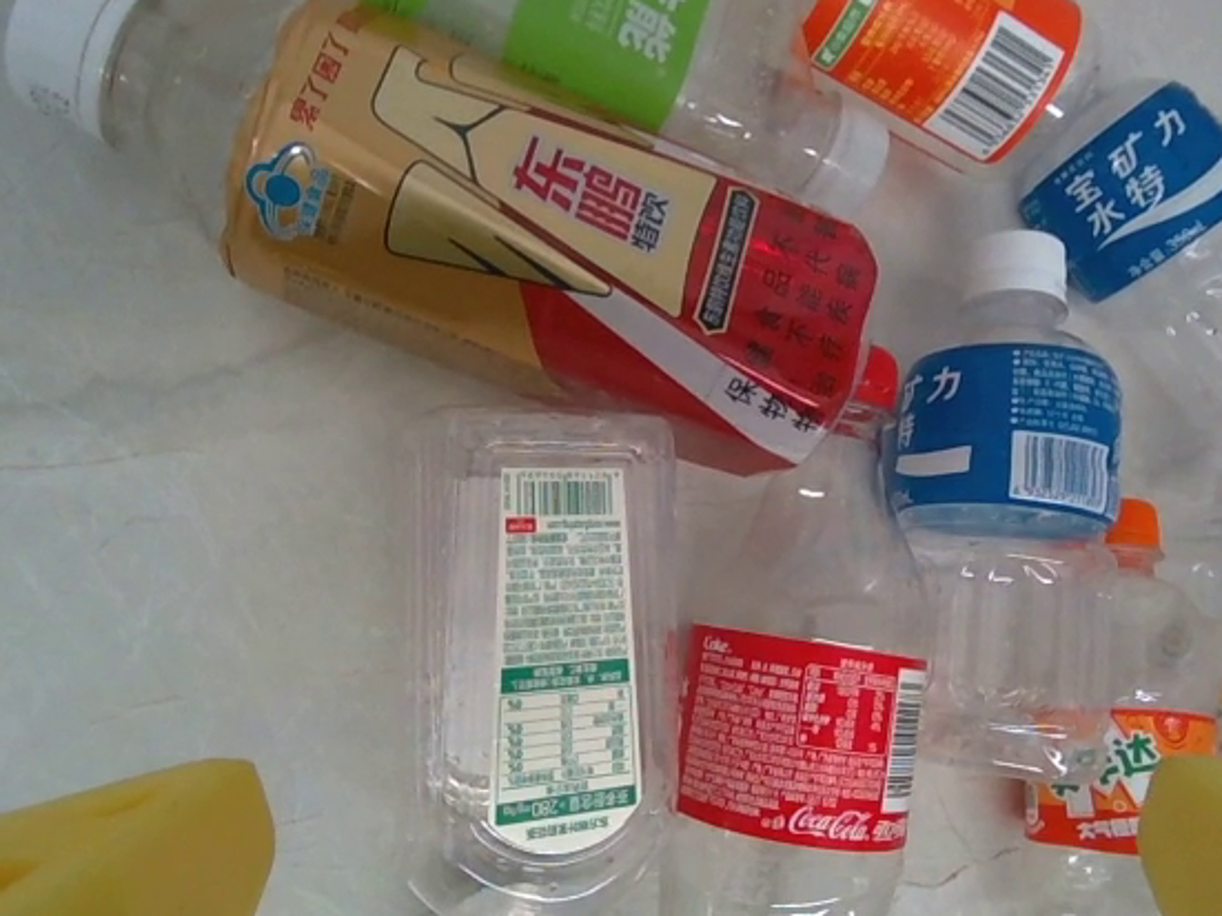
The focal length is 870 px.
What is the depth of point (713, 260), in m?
0.192
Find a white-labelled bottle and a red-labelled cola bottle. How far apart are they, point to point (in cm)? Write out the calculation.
White-labelled bottle: at (544, 650), depth ≈ 17.3 cm
Red-labelled cola bottle: at (799, 768), depth ≈ 19.6 cm
Gap in the image plane ≈ 6.2 cm
Depth gap = 19.6 − 17.3 = 2.3 cm
Total distance = √(gap in the image plane² + depth gap²) = √(6.2² + 2.3²) = 6.6 cm
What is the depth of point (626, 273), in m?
0.183
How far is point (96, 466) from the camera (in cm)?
19.5
